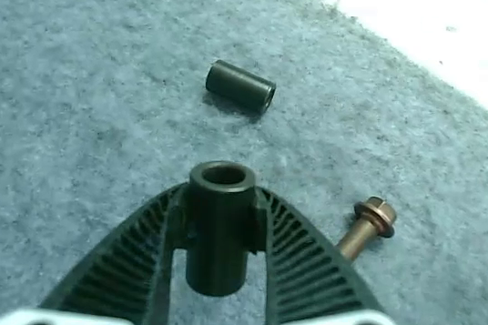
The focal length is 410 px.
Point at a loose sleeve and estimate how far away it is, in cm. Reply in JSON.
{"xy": [239, 86], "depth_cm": 21.4}
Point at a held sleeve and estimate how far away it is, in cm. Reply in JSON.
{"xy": [220, 218], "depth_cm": 11.7}
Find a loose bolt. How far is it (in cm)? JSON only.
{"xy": [365, 226], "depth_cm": 18.5}
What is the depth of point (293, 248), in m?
0.10
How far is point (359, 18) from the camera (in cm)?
26.3
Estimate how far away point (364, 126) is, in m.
0.22
